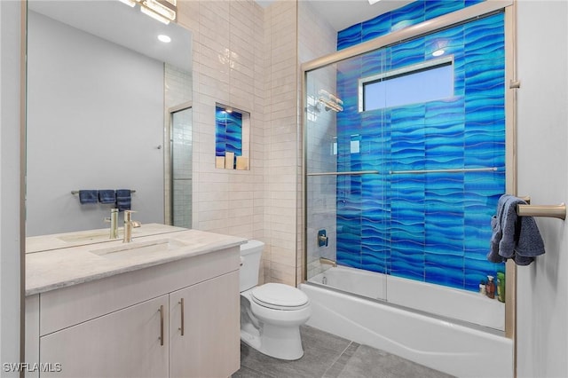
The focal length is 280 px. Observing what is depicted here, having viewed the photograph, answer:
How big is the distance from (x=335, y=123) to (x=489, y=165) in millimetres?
1268

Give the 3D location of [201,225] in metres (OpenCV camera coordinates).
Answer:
(-0.65, 0.29, 2.15)

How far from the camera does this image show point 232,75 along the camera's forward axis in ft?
7.86

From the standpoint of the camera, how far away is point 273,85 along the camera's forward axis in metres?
2.68

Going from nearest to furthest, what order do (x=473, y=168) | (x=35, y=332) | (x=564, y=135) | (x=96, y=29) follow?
(x=564, y=135) < (x=35, y=332) < (x=96, y=29) < (x=473, y=168)

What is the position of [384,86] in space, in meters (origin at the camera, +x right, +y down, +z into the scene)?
(0.87, -0.89, 2.39)

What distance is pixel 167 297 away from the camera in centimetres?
126

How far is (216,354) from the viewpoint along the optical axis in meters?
1.49

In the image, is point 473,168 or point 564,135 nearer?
point 564,135

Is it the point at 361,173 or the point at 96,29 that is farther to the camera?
the point at 361,173

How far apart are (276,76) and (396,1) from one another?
4.41ft

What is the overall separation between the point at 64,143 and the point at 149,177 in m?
0.49

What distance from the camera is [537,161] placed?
2.15ft

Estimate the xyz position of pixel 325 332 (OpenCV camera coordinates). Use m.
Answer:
(0.34, 1.19, 2.28)

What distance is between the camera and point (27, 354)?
2.85 ft

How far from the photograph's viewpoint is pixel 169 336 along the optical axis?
1272mm

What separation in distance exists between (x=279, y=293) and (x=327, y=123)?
159 cm

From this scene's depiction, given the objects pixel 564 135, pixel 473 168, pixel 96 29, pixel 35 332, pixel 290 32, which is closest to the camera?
pixel 564 135

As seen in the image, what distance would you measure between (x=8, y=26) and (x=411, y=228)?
2789 mm

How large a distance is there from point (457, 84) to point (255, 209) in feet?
6.77

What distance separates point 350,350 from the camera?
202cm

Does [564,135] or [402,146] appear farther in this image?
[402,146]

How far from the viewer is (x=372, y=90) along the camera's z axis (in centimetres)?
242
